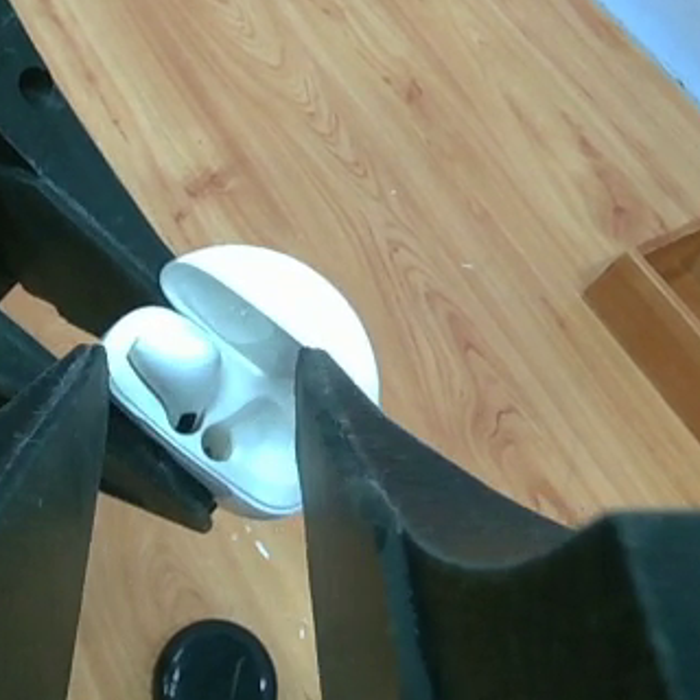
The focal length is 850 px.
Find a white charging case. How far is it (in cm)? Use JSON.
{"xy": [259, 305], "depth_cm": 14.7}
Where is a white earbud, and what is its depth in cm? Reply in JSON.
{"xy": [178, 359], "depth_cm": 15.3}
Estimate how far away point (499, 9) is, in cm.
67.9
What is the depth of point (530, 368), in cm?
47.3
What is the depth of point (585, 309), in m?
0.509
